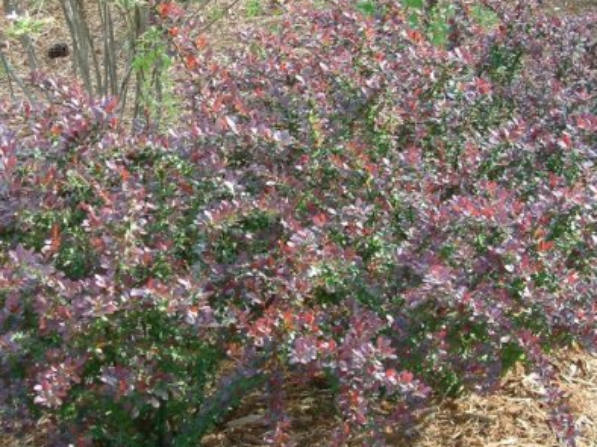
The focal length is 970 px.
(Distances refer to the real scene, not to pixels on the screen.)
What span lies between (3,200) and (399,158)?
4.03 ft

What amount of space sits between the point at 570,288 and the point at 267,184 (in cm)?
90

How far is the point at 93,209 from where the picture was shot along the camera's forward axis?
2.55 m

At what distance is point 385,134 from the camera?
3.24 meters

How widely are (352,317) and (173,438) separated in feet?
2.37

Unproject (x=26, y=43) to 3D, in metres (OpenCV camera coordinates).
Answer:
(-1.37, -0.91, 4.89)

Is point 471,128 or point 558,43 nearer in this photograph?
point 471,128

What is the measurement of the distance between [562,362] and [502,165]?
79 centimetres

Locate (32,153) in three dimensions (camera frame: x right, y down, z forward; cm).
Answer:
(-75, -20, 274)

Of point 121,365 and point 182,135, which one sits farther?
point 182,135

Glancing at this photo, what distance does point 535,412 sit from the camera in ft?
10.7

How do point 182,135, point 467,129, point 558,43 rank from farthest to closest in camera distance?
point 558,43 → point 467,129 → point 182,135

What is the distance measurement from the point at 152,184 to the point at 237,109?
0.43m

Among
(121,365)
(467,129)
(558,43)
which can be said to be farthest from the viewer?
(558,43)

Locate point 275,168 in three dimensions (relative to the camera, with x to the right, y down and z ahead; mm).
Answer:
(-70, -161, 2877)

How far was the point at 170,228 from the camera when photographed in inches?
105

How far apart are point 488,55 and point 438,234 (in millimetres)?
1483

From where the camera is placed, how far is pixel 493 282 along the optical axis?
2744 mm

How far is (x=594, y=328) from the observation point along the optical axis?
2724 mm

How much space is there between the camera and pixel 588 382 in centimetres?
344

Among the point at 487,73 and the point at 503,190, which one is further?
the point at 487,73

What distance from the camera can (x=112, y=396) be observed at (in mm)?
2450

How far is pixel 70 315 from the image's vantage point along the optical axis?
7.62 ft
